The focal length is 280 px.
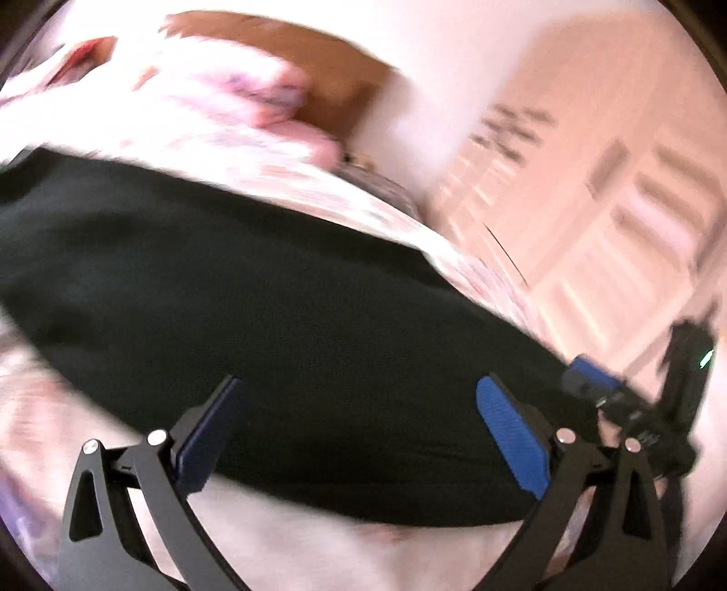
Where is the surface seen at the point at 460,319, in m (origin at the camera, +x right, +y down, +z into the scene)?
(0.118, 0.023, 0.322)

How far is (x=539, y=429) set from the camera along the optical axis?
72mm

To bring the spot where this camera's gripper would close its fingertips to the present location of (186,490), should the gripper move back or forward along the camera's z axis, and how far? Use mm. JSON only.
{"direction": "back", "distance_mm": 75}

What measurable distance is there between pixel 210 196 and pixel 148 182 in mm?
74

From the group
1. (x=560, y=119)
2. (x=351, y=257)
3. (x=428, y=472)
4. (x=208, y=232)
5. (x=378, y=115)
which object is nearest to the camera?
(x=428, y=472)

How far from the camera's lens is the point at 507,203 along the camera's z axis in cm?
97.2

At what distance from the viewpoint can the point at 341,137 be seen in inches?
57.04

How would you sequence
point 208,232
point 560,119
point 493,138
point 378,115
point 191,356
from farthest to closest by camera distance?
point 378,115 → point 493,138 → point 560,119 → point 208,232 → point 191,356

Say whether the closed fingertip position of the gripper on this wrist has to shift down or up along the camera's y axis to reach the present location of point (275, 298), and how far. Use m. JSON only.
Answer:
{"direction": "up", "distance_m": 0.036}

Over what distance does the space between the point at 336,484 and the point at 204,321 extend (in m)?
0.13

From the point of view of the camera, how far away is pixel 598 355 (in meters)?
0.46

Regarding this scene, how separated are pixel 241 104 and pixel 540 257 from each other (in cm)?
121.9

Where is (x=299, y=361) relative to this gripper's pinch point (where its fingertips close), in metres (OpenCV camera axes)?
(-0.042, 0.006, 0.049)

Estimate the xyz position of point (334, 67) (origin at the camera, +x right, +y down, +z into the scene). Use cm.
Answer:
(-15.6, -129.6, 115.8)

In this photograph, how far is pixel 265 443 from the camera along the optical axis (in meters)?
0.13

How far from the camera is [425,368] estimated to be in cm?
23.5

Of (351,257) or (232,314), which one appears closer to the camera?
(232,314)

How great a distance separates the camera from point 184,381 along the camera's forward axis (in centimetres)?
13.0

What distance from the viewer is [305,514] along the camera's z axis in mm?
122

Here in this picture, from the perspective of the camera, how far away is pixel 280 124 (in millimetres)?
1092

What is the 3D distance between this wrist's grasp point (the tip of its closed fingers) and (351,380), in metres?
0.06

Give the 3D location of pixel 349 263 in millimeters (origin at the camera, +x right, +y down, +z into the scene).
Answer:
(-14, -36, 280)

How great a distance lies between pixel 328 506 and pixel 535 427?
0.381 feet

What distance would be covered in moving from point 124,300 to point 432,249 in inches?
18.78

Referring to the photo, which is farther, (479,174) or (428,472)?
(479,174)

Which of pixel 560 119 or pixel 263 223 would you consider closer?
pixel 263 223

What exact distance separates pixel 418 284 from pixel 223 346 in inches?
9.15
